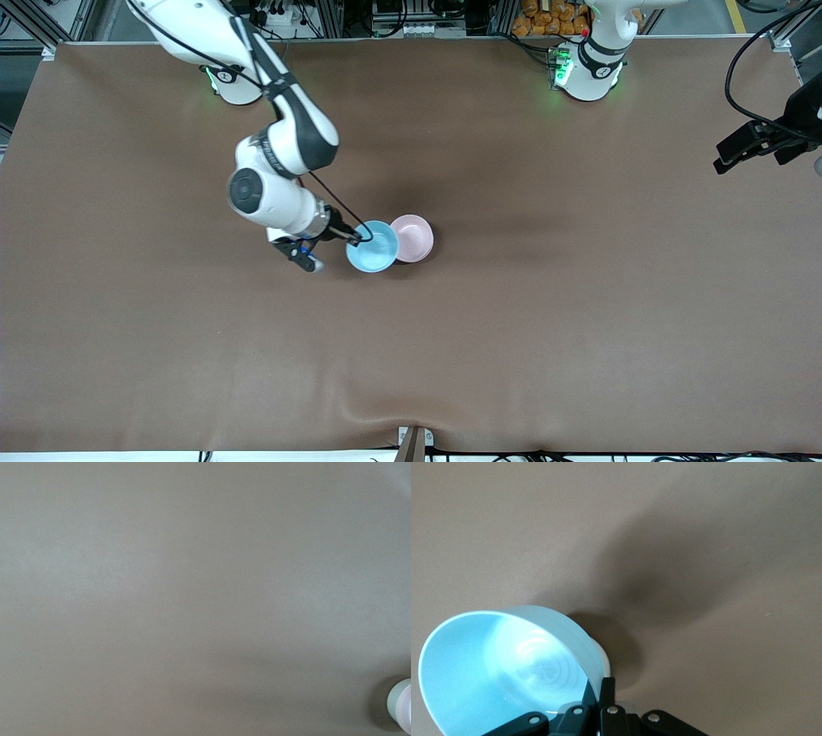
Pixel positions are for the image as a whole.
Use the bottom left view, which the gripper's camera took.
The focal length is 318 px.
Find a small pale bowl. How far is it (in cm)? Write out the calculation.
Position in the image: (406, 706)
Opposite edges: (403, 680), (403, 731)
Span in the image = 731 - 680 = 51 px
True span ≈ 9.8 cm
Depth = focal length × true span / span in the image = 318 × 9.8 / 51 = 61.1 cm
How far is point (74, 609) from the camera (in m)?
0.63
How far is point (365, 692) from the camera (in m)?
0.64
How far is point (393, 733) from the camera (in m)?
0.65
